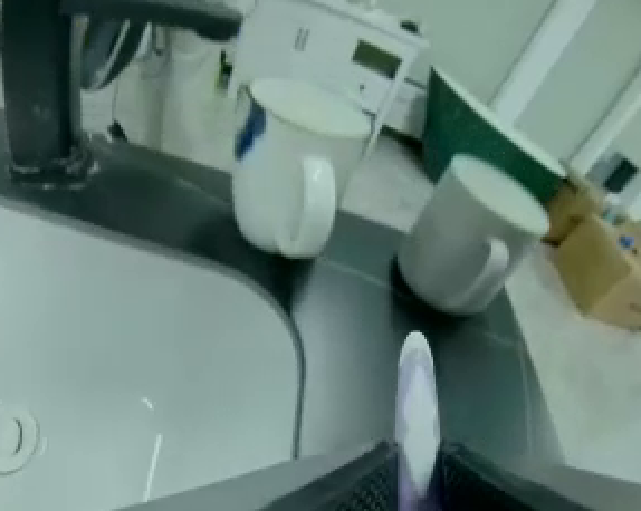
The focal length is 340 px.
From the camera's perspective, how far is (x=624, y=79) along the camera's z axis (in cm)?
201.2

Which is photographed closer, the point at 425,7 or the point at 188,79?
the point at 188,79

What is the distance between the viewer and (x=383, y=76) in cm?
190.9

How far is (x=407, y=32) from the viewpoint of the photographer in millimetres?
1722

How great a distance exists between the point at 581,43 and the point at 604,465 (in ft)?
9.761

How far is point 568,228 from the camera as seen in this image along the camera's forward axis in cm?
214.5

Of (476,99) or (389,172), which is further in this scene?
(476,99)

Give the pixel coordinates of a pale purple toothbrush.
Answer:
(414, 398)

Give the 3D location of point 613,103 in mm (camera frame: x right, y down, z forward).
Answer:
(2524, -1463, 2181)

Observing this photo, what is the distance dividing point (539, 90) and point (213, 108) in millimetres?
2505

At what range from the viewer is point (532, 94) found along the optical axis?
221.8 centimetres

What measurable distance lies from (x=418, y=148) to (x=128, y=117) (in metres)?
2.028

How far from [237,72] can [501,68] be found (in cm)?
194.8

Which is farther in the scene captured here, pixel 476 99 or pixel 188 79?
pixel 476 99

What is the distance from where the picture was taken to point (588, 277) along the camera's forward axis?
1.766 metres

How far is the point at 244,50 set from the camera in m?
1.910

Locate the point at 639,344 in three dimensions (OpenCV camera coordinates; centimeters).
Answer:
(229.4, 64.8, 171.0)

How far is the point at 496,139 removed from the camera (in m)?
1.867
